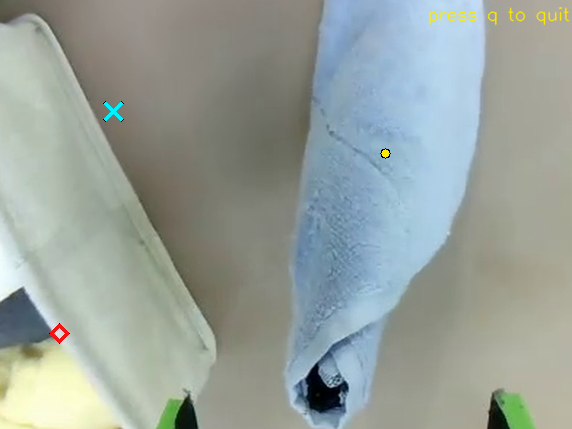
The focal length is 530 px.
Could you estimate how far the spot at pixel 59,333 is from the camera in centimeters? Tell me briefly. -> Roughly 21.7 centimetres.
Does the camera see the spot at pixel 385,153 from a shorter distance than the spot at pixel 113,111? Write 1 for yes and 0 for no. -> 1
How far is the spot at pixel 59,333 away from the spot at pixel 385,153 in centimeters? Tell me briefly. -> ~15.9 centimetres
